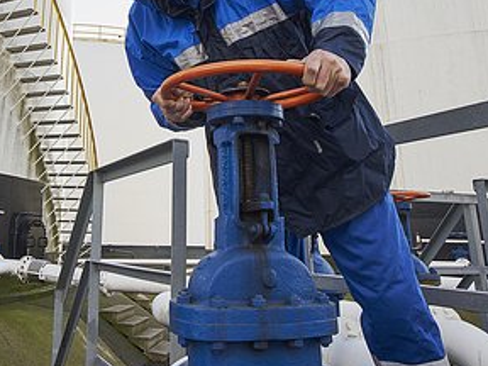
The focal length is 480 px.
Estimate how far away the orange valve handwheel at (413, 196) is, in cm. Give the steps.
Edge pixels: (392, 195), (430, 195)
Real size ~ 24.8 cm
Apparent size = 430 - 392 = 38 px
Distance from the camera = focal length * real size / apparent size = 480 * 24.8 / 38 = 313.3 cm
